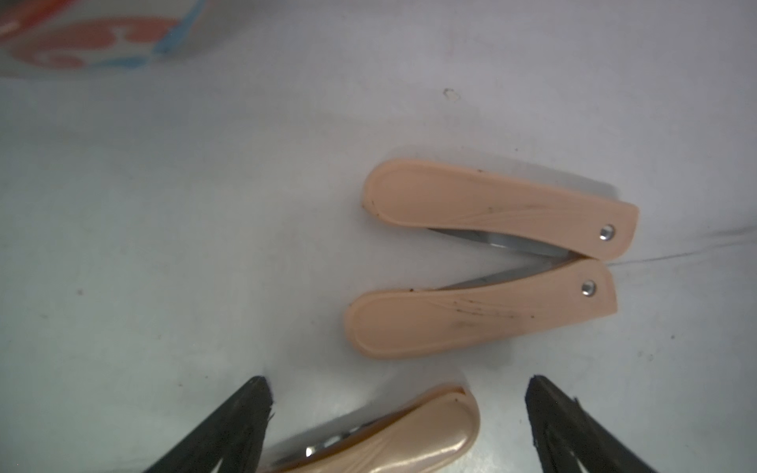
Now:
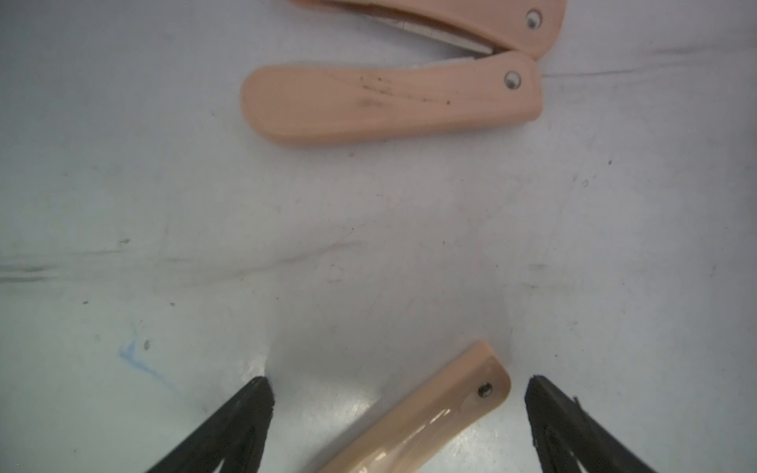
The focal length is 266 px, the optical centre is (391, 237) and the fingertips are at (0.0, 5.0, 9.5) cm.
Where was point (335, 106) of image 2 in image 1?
[432, 329]
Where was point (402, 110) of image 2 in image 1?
[492, 327]
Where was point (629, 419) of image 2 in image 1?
out of view
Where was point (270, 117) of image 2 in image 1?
[374, 343]
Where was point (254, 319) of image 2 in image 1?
out of view
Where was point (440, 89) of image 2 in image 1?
[524, 305]
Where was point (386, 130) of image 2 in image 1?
[476, 342]
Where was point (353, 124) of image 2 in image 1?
[447, 343]
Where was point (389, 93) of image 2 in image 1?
[479, 313]
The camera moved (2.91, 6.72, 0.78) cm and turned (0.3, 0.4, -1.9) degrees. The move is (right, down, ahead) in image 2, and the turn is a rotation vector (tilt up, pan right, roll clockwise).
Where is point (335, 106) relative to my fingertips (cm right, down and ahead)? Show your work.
In image 1: (432, 329)
Lens distortion: small
Without the rotation = (432, 329) rotated by (-0.3, -0.4, 1.9) degrees = (427, 332)
Disparity in y = 332 - 106 = 226 px
Pixels from centre = 332 - 237 = 95 px
Depth = (focal length × move down - pixels from centre × move ahead) / disparity = (266 × 6.72 - 95 × 0.78) / 226 = (1787.52 - 74.1) / 226 = 1713.42 / 226 = 7.6 cm
Right of the camera ≈ -1.6 cm
Down from the camera ≈ -3.5 cm
From the fingertips = (right, down, depth) - fingertips = (-1.6, -3.5, 7.6) - (0.0, 5.0, 9.5) = (-1.6, -8.5, -1.9) cm
Between the fingers? no
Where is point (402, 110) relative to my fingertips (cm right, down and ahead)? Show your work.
In image 1: (492, 327)
Lens distortion: small
Without the rotation = (492, 327) rotated by (-0.3, -0.4, 1.9) degrees = (487, 332)
Disparity in y = 332 - 110 = 222 px
Pixels from centre = 332 - 237 = 95 px
Depth = (focal length × move down - pixels from centre × move ahead) / disparity = (266 × 6.72 - 95 × 0.78) / 222 = (1787.52 - 74.1) / 222 = 1713.42 / 222 = 7.7 cm
Right of the camera ≈ 0.3 cm
Down from the camera ≈ -3.5 cm
From the fingertips = (right, down, depth) - fingertips = (0.3, -3.5, 7.7) - (0.0, 5.0, 9.5) = (0.3, -8.5, -1.8) cm
Between the fingers? no
